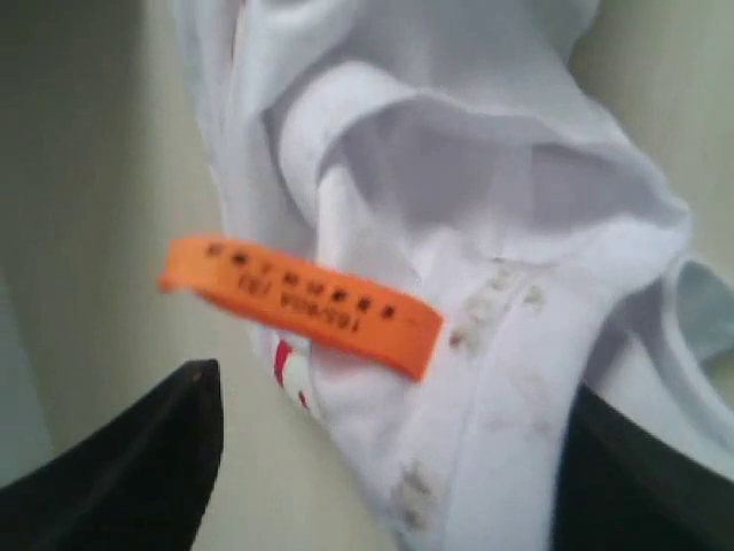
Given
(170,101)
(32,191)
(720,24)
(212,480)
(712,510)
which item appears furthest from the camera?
(32,191)

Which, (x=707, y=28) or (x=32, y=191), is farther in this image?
(x=32, y=191)

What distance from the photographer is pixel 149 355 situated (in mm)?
442

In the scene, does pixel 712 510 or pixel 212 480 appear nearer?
pixel 712 510

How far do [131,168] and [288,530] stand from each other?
28.4cm

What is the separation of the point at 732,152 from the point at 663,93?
3.0 centimetres

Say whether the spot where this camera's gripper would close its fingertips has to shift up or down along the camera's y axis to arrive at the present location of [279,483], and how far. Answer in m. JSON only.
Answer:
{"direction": "down", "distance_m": 0.136}

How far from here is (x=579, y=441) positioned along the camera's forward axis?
89 millimetres

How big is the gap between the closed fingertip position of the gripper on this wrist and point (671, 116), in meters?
0.156

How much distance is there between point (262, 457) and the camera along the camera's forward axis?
409mm

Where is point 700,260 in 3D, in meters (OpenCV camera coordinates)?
(0.125, 0.004, 0.212)

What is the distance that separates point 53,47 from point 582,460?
1.321 feet

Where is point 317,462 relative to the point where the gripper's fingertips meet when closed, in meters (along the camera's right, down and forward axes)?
(-0.033, 0.109, 0.258)

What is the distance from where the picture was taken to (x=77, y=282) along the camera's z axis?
0.460m

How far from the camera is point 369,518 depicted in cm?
36.9

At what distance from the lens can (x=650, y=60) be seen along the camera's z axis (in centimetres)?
19.9

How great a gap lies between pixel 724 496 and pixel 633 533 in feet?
0.039

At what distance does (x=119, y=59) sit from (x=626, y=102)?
283 millimetres

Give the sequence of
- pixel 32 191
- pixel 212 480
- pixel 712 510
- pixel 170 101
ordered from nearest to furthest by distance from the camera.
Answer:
pixel 712 510 < pixel 212 480 < pixel 170 101 < pixel 32 191

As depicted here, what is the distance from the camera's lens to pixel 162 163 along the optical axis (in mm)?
355

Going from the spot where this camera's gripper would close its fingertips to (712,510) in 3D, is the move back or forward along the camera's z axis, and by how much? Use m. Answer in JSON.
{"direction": "back", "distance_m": 0.054}

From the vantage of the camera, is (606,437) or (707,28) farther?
(707,28)

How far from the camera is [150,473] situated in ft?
0.278

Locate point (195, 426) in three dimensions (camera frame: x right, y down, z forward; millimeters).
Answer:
(-30, 32, 102)

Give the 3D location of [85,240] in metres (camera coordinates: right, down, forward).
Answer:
(-0.212, -0.007, 0.432)

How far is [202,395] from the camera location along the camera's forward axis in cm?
10.5
